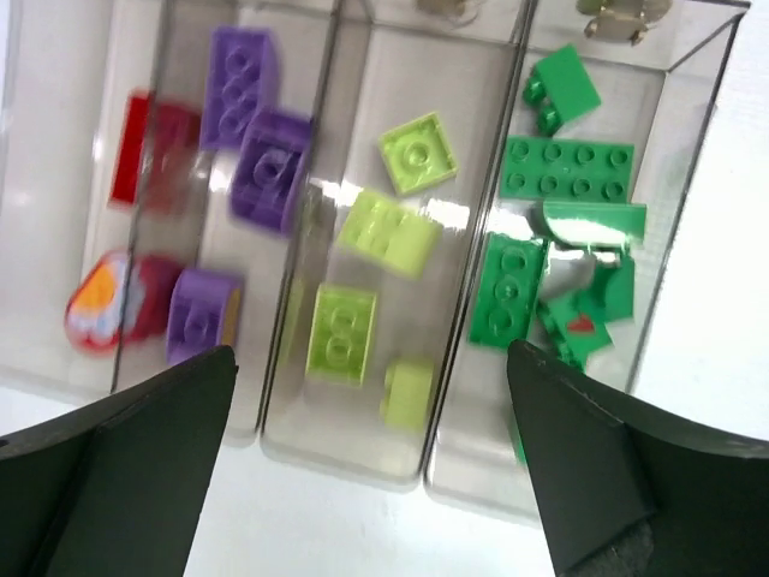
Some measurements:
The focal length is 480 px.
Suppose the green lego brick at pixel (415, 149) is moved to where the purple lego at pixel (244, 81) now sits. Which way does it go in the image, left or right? left
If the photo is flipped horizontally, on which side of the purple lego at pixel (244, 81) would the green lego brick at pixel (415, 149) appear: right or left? left
